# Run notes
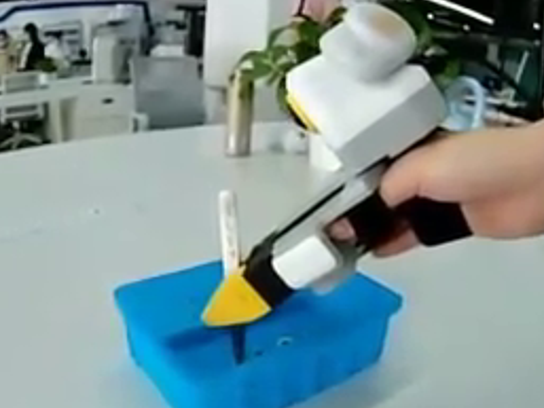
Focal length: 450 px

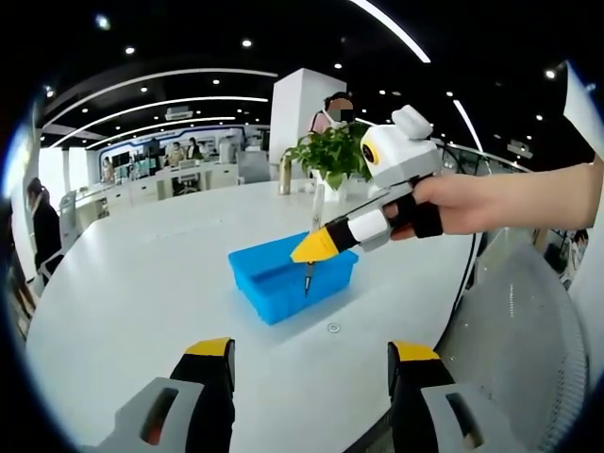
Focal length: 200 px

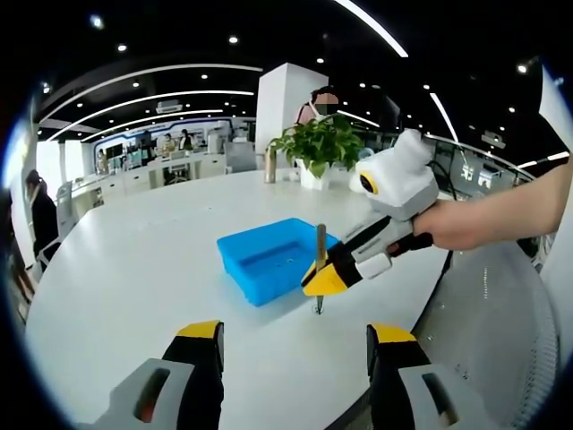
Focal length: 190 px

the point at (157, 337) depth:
0.164 metres.
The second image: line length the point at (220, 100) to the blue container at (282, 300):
5.222 metres.
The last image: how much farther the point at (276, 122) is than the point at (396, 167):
2.557 metres.
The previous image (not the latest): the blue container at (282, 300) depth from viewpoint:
0.232 metres.
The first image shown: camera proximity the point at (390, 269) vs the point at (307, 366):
The point at (307, 366).
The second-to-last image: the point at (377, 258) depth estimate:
0.413 metres.
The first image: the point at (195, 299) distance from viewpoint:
0.328 metres.
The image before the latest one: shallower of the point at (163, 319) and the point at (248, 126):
The point at (163, 319).
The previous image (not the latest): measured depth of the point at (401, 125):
0.150 metres.
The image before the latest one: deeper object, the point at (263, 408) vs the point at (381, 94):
The point at (381, 94).
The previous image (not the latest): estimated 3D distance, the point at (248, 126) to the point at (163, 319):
5.279 metres.
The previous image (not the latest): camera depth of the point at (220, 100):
3.431 metres.
